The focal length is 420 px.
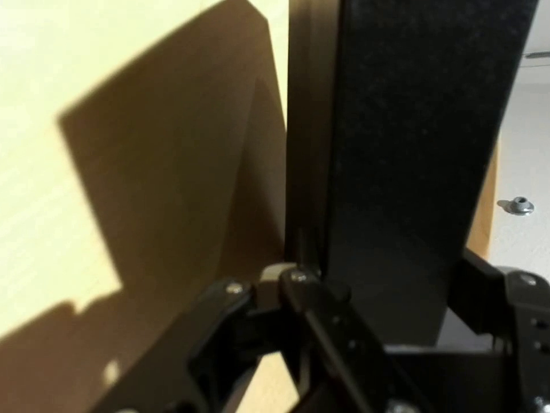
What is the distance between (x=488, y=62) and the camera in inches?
3.84

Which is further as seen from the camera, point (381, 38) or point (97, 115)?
point (97, 115)

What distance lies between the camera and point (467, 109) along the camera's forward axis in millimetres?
104

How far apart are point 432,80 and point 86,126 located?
131 millimetres

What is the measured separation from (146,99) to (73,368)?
117mm

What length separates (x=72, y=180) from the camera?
0.544 ft

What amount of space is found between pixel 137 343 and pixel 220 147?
0.109 metres

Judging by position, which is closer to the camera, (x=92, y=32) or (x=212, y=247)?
(x=92, y=32)

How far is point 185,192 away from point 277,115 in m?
0.096

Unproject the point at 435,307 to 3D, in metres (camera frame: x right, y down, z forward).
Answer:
(0.056, 0.035, 0.144)

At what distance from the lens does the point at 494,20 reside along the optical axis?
9.2cm

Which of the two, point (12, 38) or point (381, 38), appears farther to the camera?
point (12, 38)

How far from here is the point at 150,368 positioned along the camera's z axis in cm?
8.9

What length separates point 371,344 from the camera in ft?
0.291

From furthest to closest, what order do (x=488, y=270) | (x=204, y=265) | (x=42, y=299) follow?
1. (x=204, y=265)
2. (x=42, y=299)
3. (x=488, y=270)

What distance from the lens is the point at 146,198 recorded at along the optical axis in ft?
0.644

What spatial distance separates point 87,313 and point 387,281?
0.122 meters

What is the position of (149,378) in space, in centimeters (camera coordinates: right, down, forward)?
(-2.5, 3.5, 8.6)

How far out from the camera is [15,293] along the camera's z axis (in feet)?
0.499

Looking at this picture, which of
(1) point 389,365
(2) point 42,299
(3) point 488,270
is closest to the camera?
(1) point 389,365

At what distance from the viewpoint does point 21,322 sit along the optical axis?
155 mm

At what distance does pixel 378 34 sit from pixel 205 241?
6.41 inches

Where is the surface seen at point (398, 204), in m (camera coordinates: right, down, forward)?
(0.036, -0.001, 0.120)
